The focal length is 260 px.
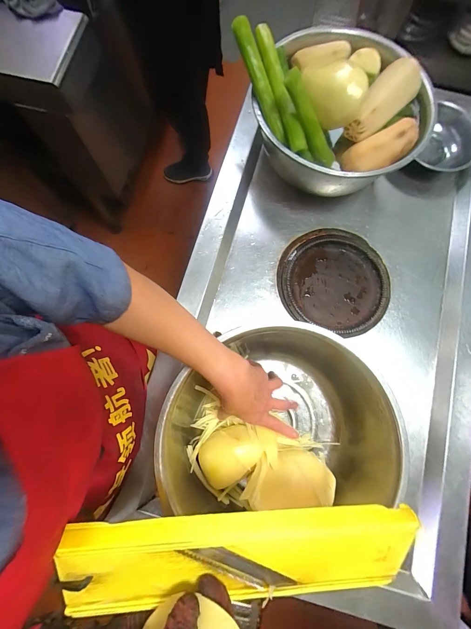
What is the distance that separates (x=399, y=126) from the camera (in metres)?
0.446

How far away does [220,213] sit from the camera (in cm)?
53.6

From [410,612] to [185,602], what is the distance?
42.9 cm

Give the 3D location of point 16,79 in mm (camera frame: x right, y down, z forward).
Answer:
(-492, -528, 584)

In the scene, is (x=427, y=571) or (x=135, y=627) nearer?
(x=135, y=627)

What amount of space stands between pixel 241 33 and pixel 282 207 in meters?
0.282

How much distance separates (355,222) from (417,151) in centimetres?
15.0

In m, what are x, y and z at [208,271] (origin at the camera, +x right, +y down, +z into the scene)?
(-0.055, -0.087, 0.533)

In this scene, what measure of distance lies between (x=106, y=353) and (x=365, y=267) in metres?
0.520

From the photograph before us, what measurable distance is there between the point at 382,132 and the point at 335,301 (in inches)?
12.11

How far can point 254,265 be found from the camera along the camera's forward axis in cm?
54.5

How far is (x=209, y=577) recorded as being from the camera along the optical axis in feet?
0.821

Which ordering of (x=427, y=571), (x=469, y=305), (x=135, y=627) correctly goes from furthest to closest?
(x=469, y=305) → (x=427, y=571) → (x=135, y=627)

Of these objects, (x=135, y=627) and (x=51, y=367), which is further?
(x=135, y=627)

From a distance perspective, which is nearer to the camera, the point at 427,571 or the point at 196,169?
the point at 427,571

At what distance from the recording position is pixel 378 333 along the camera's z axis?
522mm

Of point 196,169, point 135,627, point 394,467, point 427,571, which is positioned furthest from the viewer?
point 196,169

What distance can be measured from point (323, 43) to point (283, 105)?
192mm

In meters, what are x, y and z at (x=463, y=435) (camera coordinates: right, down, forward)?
(0.408, 0.217, 0.464)

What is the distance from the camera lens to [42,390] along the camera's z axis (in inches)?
7.39

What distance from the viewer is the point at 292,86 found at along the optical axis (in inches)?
16.21

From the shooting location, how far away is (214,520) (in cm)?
24.7

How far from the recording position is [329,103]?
421 mm
